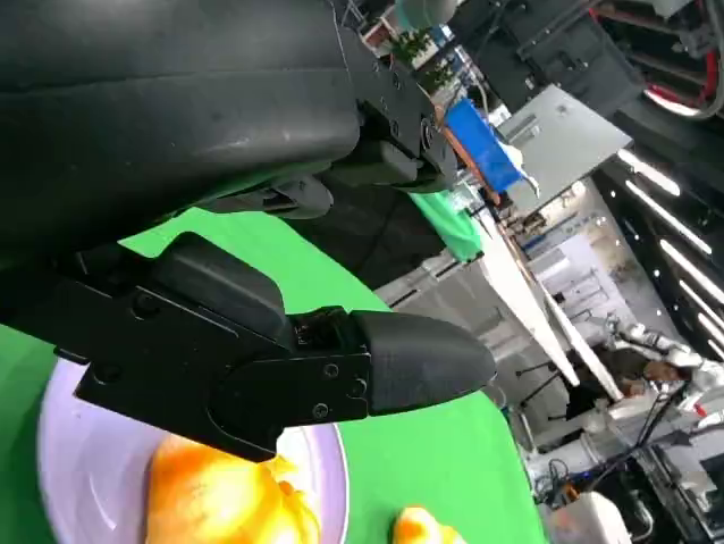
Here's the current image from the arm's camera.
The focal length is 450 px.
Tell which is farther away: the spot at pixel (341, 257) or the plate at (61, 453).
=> spot at pixel (341, 257)
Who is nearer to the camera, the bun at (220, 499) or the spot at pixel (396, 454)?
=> bun at (220, 499)
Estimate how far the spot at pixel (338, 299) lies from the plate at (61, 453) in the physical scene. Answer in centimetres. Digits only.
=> 34.5
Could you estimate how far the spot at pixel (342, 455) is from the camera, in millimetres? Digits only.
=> 316
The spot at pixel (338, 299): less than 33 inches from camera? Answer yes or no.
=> yes
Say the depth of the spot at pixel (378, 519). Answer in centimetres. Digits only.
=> 34.7
